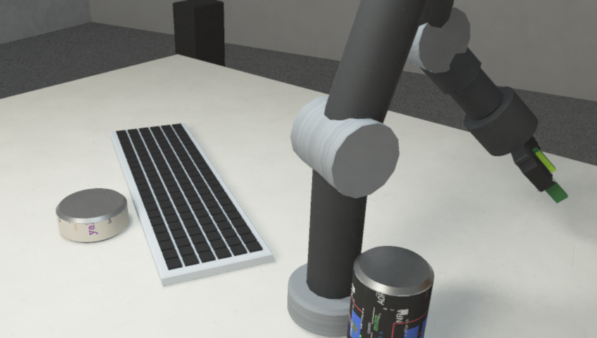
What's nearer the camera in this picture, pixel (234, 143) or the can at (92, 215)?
can at (92, 215)
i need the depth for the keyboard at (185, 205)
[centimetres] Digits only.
74.6
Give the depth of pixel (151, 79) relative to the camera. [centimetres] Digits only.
127.2
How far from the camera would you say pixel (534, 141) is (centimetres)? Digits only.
70.5
